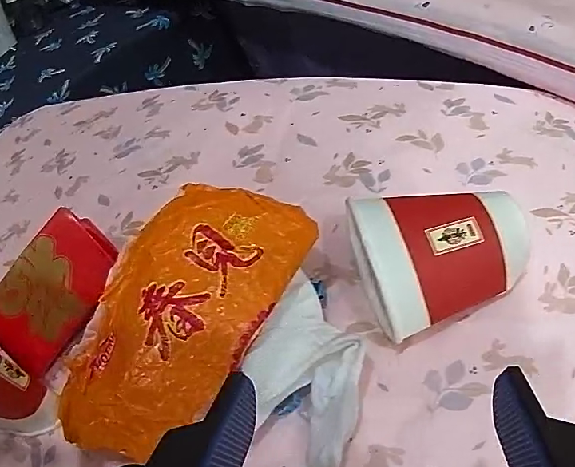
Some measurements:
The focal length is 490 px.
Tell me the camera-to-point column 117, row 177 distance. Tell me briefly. The camera is separated from point column 117, row 177 by 39.2 cm.
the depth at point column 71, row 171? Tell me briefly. Seen from the camera, point column 71, row 171 lies at a depth of 42.2 cm.
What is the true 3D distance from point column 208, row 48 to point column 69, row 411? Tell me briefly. As the crow flies, point column 208, row 48 to point column 69, row 411 is 66.0 cm.
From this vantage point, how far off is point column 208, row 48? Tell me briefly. Point column 208, row 48 has a depth from the camera of 76.8 cm.
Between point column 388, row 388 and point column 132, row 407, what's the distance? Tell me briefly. Going straight from point column 388, row 388 to point column 132, row 407 covers 12.3 cm.
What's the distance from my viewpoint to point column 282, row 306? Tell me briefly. From the viewpoint of this photo, point column 282, row 306 is 24.2 cm away.
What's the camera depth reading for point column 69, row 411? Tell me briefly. Measured from the camera, point column 69, row 411 is 23.9 cm away.
